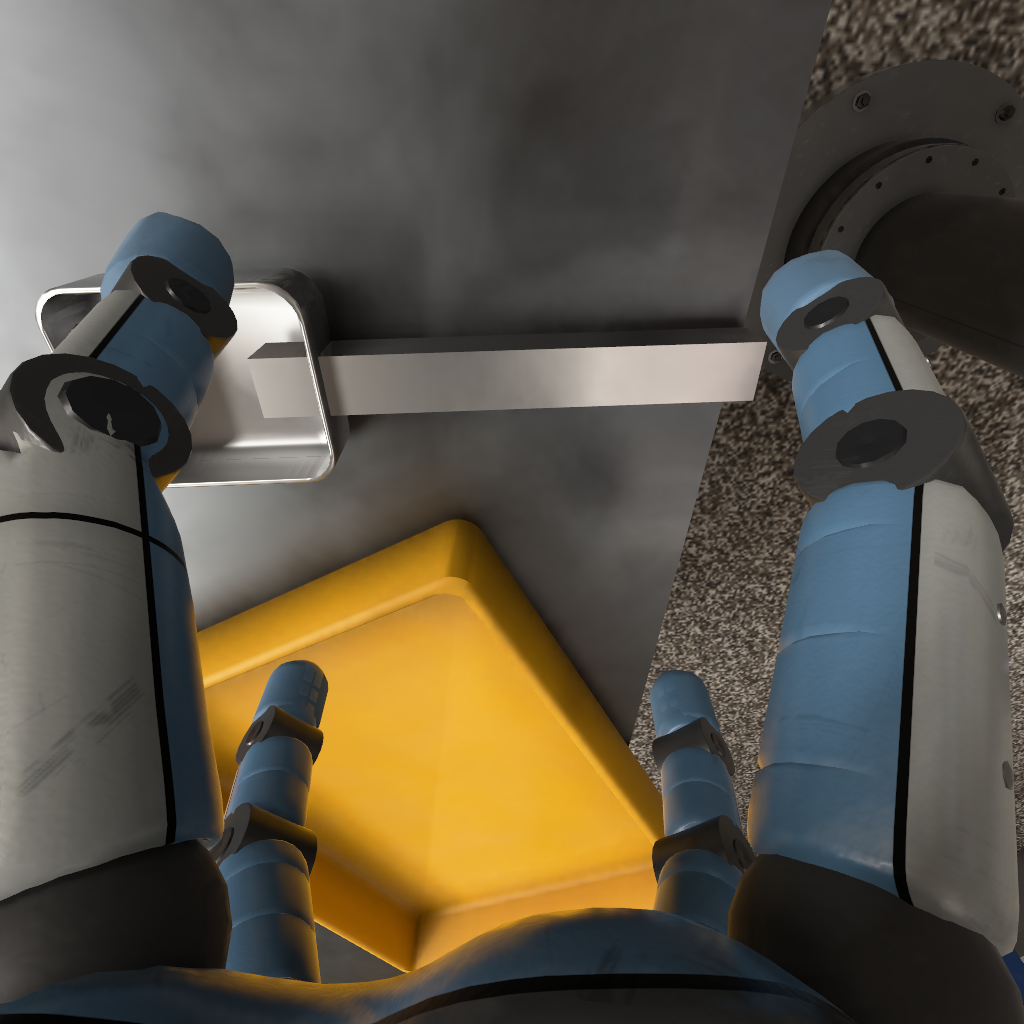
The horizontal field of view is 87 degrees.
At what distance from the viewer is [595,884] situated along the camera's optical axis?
360 millimetres

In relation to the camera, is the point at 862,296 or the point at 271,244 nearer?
the point at 862,296

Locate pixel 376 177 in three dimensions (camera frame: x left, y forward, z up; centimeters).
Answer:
(3.7, 14.8, 9.2)

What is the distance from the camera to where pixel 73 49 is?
133 millimetres

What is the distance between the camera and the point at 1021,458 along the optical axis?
45.35 inches

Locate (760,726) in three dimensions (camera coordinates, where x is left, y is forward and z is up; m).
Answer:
(-0.772, 1.670, -0.666)

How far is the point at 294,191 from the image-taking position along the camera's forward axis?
0.150 metres

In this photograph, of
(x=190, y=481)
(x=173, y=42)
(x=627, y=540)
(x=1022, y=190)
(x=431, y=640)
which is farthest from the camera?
(x=1022, y=190)

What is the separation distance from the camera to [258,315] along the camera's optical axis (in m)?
0.166

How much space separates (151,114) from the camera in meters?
0.140

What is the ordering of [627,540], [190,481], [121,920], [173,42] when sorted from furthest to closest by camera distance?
1. [627,540]
2. [190,481]
3. [173,42]
4. [121,920]

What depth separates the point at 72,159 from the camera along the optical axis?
146 mm

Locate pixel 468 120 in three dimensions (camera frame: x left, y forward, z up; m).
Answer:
(0.011, 0.141, 0.103)

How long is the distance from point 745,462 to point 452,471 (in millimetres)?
1097

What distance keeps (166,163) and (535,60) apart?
102 millimetres

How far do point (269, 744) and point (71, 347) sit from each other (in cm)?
10.9

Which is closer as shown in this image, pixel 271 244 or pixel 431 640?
pixel 271 244

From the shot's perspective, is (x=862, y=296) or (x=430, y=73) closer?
(x=862, y=296)

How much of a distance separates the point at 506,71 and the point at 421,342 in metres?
0.071

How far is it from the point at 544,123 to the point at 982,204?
802 millimetres

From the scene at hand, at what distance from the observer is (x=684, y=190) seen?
0.150m

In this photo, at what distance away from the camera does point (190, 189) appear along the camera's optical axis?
0.150 metres

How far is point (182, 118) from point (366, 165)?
48 mm
